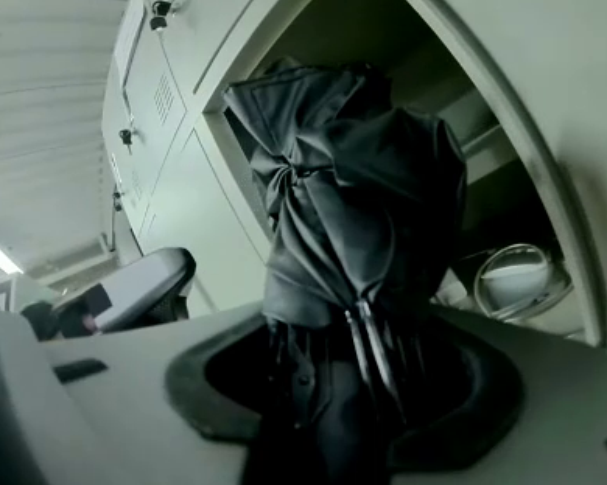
What depth does the camera see the spot at pixel [336, 195] at in m? Leave out the unit.
0.088
Does the spot at pixel [240, 72] fall at a range of less than 0.1 m from the camera?
No.
0.9 m — is the spot at pixel [137, 112] closer than that to the camera?
Yes.
